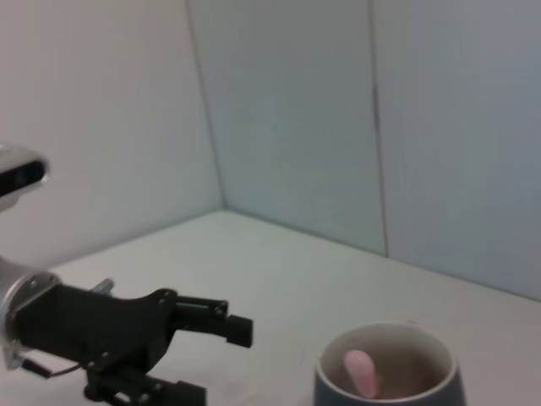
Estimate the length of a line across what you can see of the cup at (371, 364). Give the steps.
True size ≈ 7.8 cm
Edge pixels: (317, 364), (459, 364)
Size in pixels = 459 - 317 = 142 px
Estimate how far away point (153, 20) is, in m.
0.801
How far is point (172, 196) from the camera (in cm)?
88.3
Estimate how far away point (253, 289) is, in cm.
59.7
